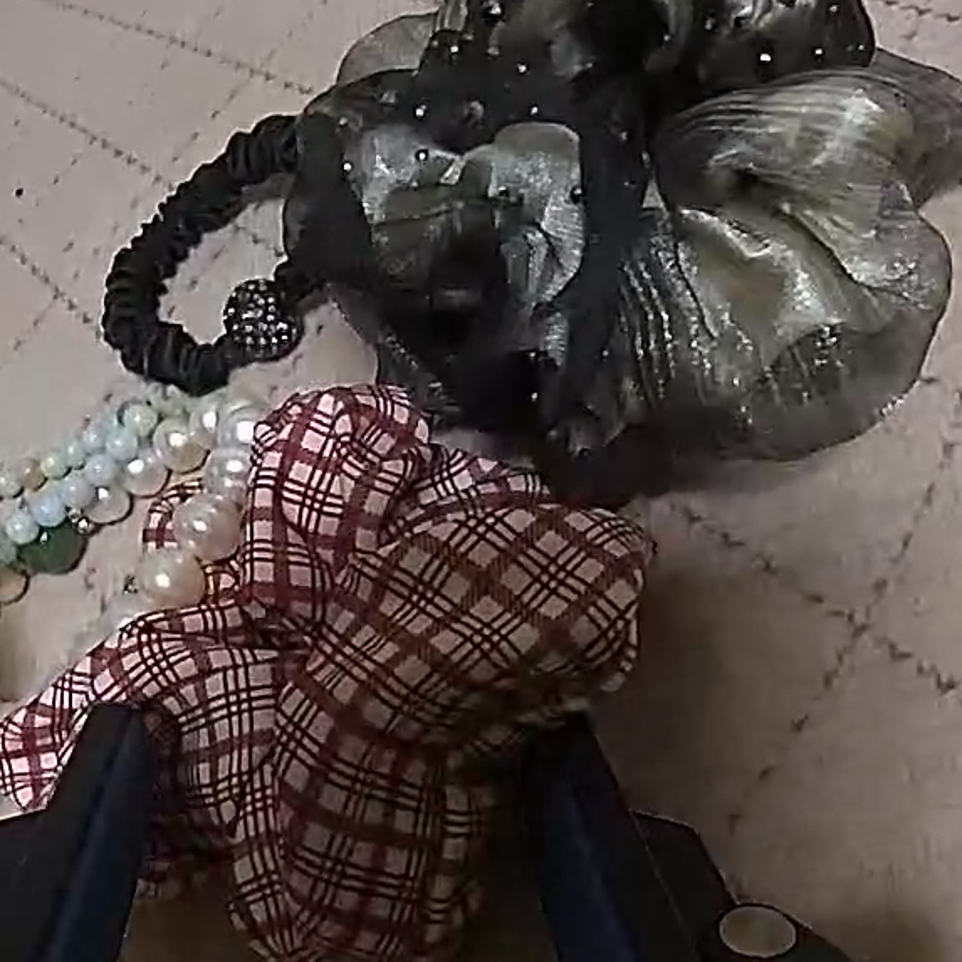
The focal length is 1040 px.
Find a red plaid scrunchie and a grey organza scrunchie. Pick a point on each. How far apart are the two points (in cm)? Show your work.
Red plaid scrunchie: pixel (385, 616), depth ≈ 10.9 cm
Grey organza scrunchie: pixel (685, 180), depth ≈ 11.5 cm
Difference across the image ≈ 6.2 cm
Depth difference = 11.5 - 10.9 = 0.6 cm
Total distance = sqrt(difference across the image^2 + depth difference^2) = sqrt(6.2^2 + 0.6^2) = 6.2 cm
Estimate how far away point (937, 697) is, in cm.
10.3
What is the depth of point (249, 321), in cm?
18.1
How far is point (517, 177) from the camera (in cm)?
11.6
